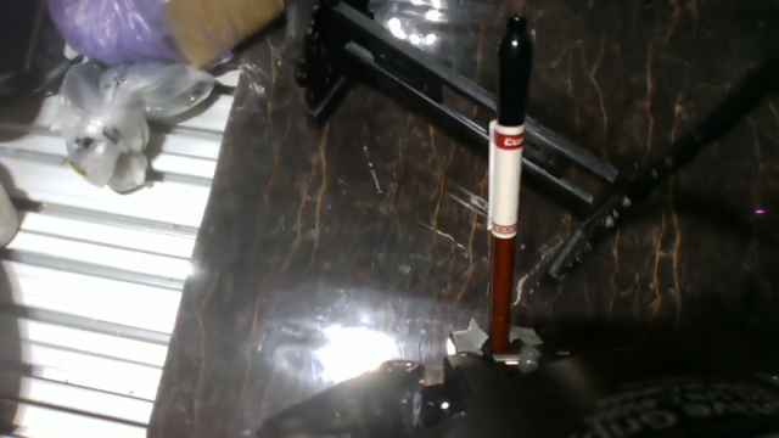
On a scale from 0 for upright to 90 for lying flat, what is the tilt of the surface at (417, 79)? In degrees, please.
about 3°
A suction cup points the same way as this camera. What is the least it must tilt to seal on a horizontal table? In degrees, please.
about 14°
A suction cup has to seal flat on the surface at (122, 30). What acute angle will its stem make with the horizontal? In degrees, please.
about 46°
